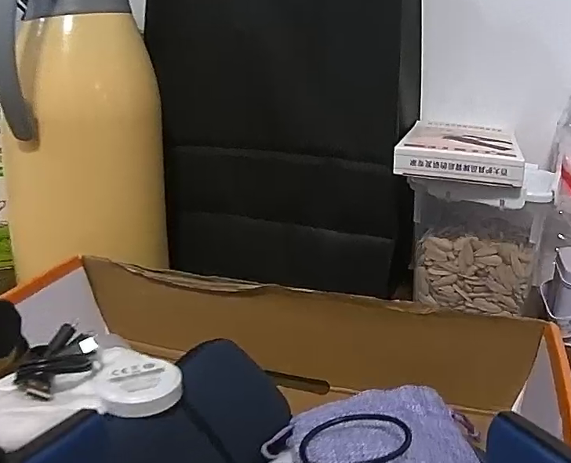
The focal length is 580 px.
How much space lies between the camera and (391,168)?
46.3 cm

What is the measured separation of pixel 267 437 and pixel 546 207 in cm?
27.4

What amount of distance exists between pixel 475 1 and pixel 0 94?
42.5cm

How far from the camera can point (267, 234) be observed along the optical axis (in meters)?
0.52

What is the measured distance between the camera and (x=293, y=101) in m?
0.49

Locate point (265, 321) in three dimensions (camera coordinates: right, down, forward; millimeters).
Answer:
(-13, 58, 373)

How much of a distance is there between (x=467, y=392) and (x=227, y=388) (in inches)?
6.12

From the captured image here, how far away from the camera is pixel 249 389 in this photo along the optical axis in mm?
296

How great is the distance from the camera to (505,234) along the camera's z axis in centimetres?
43.6

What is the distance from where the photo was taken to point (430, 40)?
0.54 metres

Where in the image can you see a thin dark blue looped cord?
[354, 437]

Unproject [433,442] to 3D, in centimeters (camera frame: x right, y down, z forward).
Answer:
(6.7, 9.5, 24.7)

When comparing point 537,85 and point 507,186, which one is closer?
point 507,186

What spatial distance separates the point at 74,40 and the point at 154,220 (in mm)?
163

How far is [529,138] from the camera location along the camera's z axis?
53.0 cm

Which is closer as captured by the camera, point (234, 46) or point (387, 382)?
point (387, 382)

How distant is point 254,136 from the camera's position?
1.683ft

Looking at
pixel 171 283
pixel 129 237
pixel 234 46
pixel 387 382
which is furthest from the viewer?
pixel 234 46
